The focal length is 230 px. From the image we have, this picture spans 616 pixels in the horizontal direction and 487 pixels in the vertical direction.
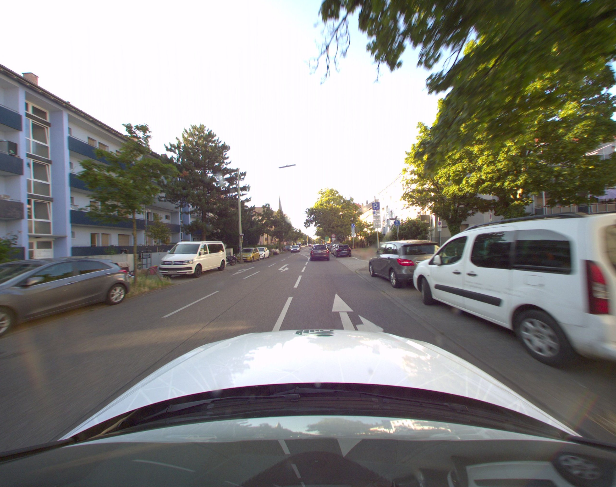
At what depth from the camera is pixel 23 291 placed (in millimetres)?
3166

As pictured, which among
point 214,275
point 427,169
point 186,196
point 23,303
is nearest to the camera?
point 23,303

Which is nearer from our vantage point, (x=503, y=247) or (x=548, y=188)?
(x=503, y=247)

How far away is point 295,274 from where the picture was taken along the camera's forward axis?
11.9 meters

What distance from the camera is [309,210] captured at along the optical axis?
46237 millimetres

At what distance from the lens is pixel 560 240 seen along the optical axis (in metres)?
2.60

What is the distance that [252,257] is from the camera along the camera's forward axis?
2350 cm

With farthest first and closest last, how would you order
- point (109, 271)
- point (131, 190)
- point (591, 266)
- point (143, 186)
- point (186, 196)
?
point (186, 196), point (143, 186), point (131, 190), point (109, 271), point (591, 266)

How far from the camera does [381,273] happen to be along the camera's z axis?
10.4m

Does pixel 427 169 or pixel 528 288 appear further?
pixel 427 169

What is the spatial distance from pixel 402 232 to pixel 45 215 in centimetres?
3088

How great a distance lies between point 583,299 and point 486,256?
1315 mm

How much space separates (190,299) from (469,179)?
16.1 m

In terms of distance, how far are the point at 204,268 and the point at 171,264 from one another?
1.84 m

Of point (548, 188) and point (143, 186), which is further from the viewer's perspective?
point (548, 188)

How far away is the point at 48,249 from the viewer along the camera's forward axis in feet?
57.5

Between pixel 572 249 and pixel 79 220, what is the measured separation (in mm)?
25996

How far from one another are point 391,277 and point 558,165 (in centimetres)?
1159

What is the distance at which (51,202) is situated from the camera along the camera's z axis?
56.9 ft

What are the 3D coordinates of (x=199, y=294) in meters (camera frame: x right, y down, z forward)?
(-3.76, 1.73, 8.10)

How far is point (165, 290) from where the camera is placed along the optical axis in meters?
9.67

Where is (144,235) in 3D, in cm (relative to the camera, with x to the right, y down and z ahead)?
(-1760, -81, 2521)

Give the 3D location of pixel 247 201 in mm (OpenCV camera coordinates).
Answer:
(-7448, -5127, 28929)
